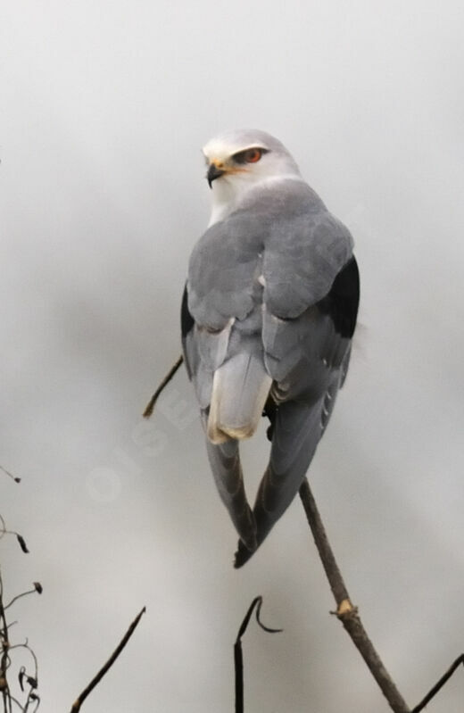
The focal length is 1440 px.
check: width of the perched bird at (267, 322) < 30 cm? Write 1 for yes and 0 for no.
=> 1
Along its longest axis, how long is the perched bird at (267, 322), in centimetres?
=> 32.0 cm
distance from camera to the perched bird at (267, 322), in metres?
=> 1.061 m
